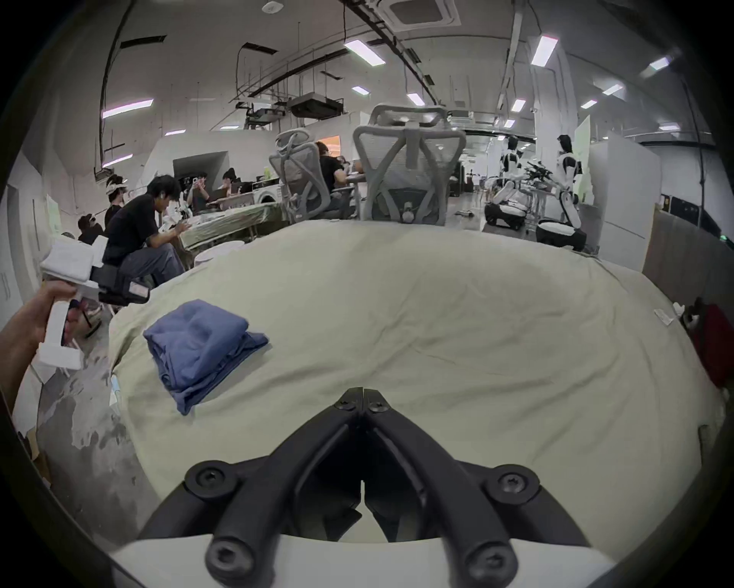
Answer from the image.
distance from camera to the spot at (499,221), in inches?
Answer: Close to 116.6 inches.
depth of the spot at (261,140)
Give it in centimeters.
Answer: 535.3 centimeters or so.
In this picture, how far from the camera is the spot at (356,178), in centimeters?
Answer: Estimated at 115.5 centimeters.
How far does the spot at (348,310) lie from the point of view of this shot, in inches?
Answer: The depth is 15.3 inches.
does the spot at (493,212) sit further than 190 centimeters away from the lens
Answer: yes
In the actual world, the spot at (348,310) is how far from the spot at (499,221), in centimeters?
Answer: Straight line: 356.6 centimeters.
